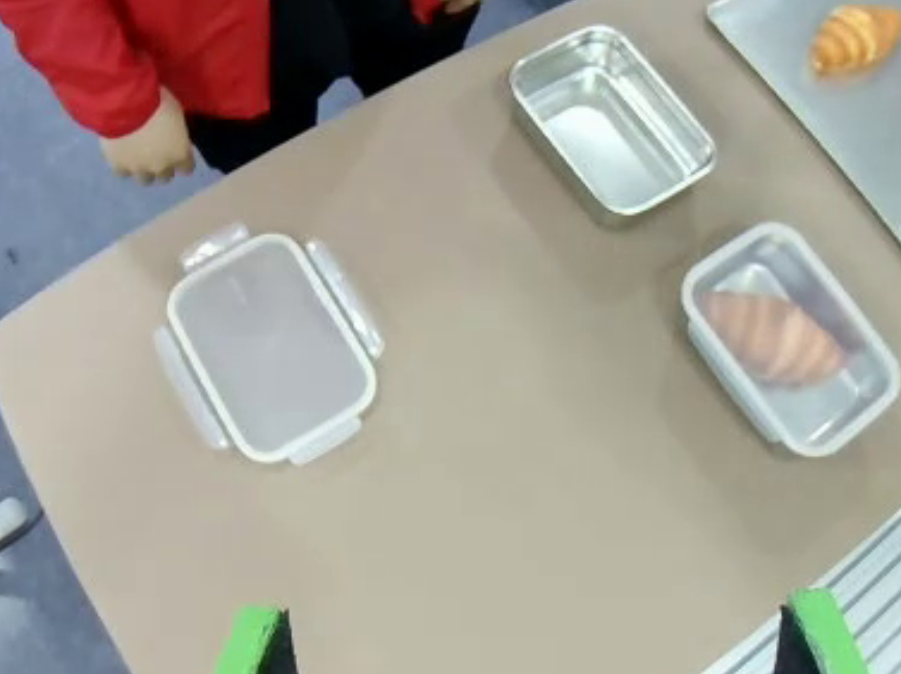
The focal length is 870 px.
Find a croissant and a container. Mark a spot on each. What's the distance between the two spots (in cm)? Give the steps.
Croissant: at (773, 338), depth ≈ 71.9 cm
Container: at (768, 261), depth ≈ 75.6 cm
Gap across the image ≈ 7.1 cm
Depth gap = 75.6 - 71.9 = 3.7 cm
Total distance = sqrt(gap across the image^2 + depth gap^2) = sqrt(7.1^2 + 3.7^2) = 8.0 cm
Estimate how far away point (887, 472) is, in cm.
73.6
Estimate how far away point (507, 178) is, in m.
0.777
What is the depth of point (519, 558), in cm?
68.3
